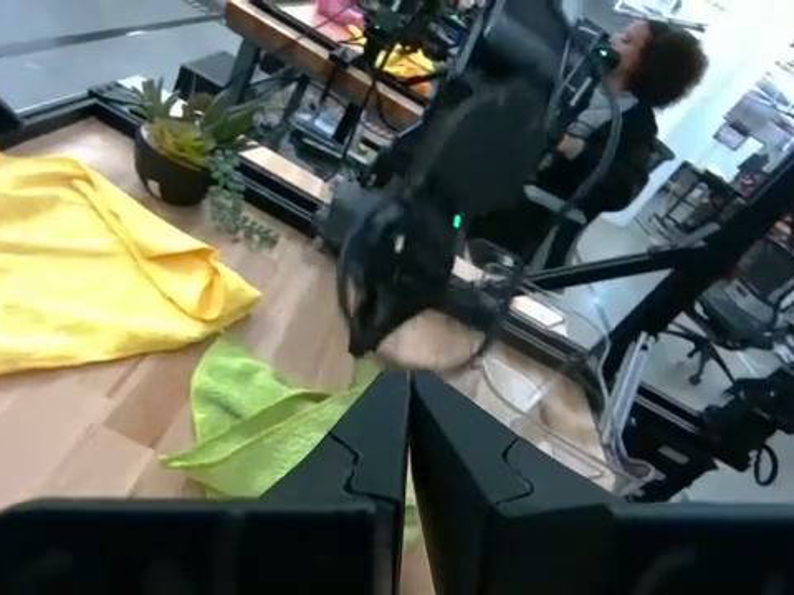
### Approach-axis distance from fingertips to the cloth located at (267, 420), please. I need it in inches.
9.3 inches

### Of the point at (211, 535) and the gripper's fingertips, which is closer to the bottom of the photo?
the point at (211, 535)

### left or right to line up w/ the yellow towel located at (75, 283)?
left

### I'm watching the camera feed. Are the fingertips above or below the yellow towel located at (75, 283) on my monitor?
below

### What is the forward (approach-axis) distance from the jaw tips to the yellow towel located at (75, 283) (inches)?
12.1 inches

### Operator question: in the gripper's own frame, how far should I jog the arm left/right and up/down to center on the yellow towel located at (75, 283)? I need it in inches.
left 9.6 inches and down 3.0 inches

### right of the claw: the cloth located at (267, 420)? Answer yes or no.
no

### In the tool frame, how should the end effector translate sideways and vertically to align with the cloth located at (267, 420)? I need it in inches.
left 3.3 inches and down 6.1 inches

